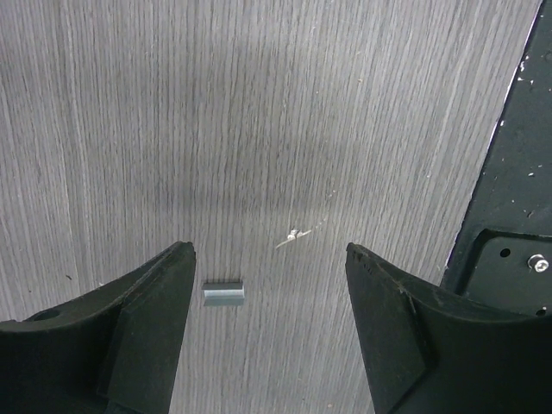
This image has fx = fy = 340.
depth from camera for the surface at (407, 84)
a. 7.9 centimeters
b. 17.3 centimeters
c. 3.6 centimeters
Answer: b. 17.3 centimeters
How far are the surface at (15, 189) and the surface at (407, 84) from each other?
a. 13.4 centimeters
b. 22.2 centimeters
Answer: b. 22.2 centimeters
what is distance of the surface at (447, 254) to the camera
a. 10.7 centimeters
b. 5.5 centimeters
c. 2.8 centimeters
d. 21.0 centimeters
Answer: d. 21.0 centimeters
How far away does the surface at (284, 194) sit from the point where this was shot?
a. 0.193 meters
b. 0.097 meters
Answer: a. 0.193 meters
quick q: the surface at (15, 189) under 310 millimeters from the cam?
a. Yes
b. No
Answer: a. Yes
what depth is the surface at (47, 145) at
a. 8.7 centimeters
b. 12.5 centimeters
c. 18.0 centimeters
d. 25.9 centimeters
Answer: c. 18.0 centimeters
